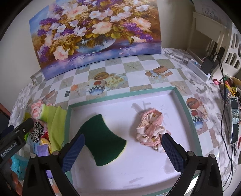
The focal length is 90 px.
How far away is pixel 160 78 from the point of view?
27.4 cm

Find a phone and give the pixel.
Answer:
(234, 121)

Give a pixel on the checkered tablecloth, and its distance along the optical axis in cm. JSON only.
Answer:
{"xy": [135, 66], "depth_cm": 31.1}

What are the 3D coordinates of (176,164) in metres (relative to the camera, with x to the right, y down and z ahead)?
(0.051, 0.055, 0.063)

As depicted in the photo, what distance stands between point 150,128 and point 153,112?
44mm

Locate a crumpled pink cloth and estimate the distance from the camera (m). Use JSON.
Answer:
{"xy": [150, 129], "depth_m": 0.171}

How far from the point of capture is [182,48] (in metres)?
0.399

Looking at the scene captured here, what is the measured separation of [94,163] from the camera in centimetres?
17.1

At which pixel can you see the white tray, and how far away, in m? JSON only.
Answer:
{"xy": [188, 115], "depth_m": 0.180}

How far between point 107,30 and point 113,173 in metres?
0.452

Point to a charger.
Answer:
[207, 65]

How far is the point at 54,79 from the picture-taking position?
351 mm

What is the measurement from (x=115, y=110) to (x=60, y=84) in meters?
0.282

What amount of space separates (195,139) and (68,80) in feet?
1.494

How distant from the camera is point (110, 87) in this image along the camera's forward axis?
0.896 feet

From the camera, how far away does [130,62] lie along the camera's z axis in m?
0.326

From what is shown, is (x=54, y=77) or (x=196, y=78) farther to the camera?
(x=54, y=77)

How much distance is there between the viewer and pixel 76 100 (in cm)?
26.5

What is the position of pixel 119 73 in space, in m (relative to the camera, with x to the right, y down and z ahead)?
(-0.008, -0.112, 0.301)

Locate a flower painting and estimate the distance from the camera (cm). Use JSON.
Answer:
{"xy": [93, 33], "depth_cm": 26.8}

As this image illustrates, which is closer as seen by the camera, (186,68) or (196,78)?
(196,78)

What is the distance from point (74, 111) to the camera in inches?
9.32

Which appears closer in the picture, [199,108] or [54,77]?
[199,108]
